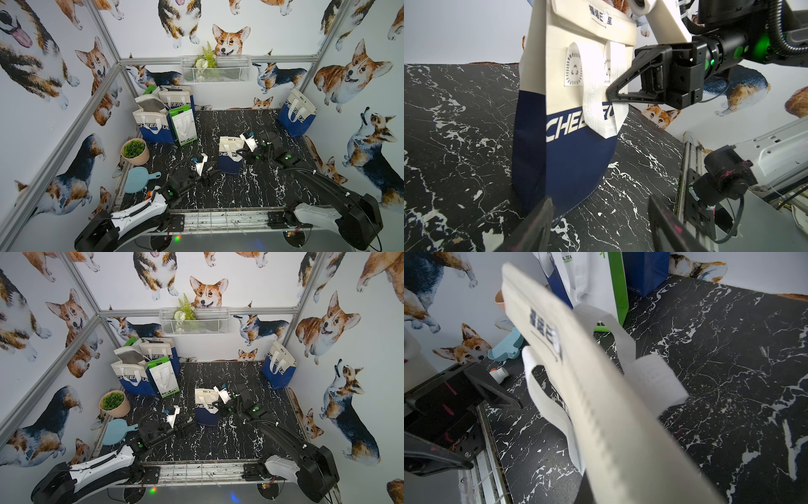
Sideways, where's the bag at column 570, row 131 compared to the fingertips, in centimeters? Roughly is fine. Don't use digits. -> left by three centimetres
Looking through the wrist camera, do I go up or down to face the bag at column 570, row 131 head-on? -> up
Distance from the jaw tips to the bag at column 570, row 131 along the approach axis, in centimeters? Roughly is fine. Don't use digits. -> six centimetres
